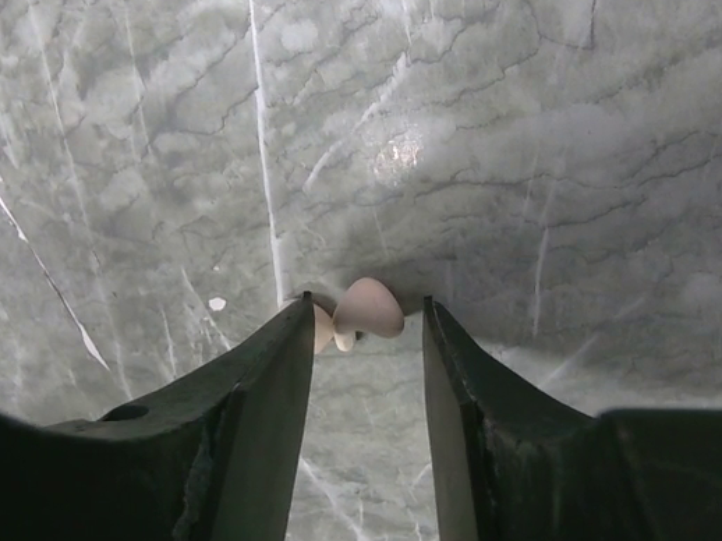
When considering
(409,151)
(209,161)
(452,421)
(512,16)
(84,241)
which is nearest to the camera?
(452,421)

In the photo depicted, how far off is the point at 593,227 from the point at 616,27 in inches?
1.66

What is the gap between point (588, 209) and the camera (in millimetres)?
117

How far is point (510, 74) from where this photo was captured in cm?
10.9

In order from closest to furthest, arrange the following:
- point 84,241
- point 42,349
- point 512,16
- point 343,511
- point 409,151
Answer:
point 512,16
point 409,151
point 84,241
point 343,511
point 42,349

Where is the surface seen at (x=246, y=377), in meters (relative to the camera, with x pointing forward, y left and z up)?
(0.092, 0.019, -0.017)

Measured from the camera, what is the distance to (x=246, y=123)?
0.144m

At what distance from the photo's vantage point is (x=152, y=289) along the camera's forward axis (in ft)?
0.660

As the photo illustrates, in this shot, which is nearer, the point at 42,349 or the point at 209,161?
the point at 209,161

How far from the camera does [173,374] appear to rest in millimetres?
226

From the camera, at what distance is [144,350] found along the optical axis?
22.5 cm

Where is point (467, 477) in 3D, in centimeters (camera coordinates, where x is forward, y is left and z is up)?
(6.4, -1.2, -2.4)

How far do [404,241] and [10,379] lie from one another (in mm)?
259

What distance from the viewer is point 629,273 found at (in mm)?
121

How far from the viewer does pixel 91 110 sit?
0.166m

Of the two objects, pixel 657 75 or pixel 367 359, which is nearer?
pixel 657 75

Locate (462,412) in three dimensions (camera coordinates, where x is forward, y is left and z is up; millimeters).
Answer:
(75, -14, -19)

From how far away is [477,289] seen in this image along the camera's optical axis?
141 mm

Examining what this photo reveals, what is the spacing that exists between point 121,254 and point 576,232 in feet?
0.505

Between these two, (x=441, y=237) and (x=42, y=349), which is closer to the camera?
(x=441, y=237)

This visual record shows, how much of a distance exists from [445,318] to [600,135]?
0.167 feet

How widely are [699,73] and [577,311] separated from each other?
6.0cm

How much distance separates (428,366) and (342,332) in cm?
4.1
